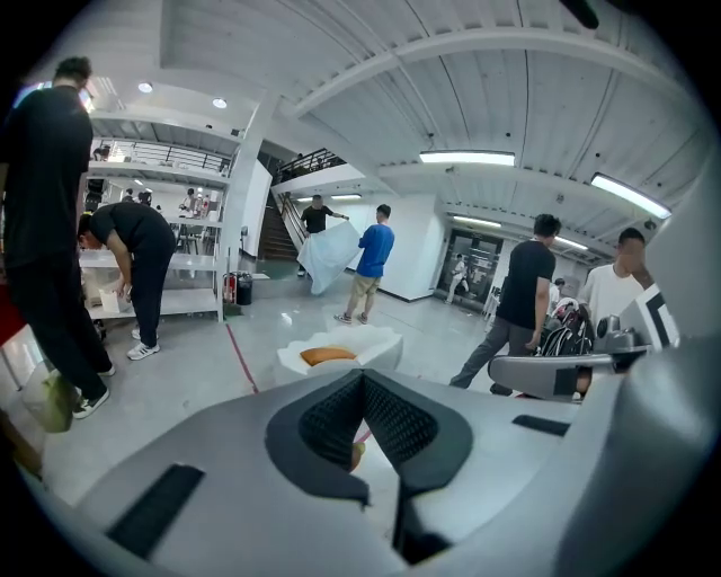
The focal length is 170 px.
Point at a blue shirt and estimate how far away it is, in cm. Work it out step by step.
Location: (379, 237)
Opposite edges: (365, 275), (382, 224)
Apparent span = sqrt((382 - 365)^2 + (275 - 224)^2) = 54 px
Physical span: about 73.5 cm
Depth = focal length * physical span / apparent span = 170 * 73.5 / 54 = 231.4 cm
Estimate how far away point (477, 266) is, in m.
4.98
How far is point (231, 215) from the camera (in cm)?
164.2
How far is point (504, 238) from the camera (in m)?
4.34
